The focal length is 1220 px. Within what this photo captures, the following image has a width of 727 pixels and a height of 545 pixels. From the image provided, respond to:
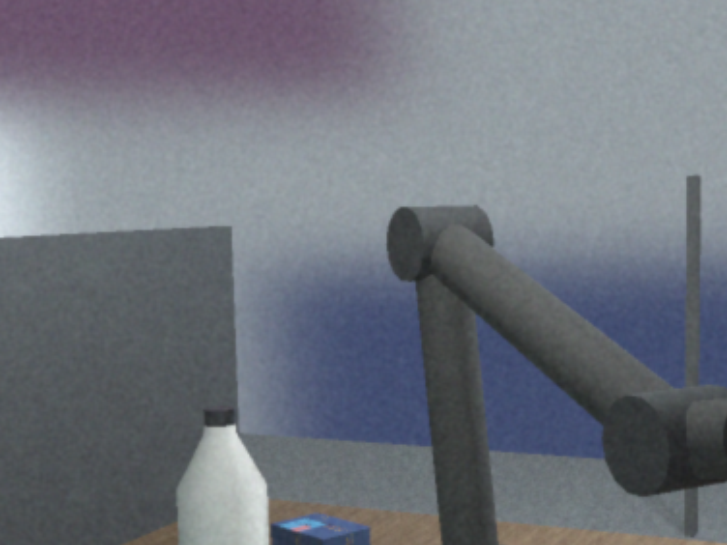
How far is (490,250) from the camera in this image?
48.63 inches

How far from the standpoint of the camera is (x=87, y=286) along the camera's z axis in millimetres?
1767

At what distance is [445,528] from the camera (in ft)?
4.206

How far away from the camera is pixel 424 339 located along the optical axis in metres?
1.304

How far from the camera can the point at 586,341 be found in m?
1.059
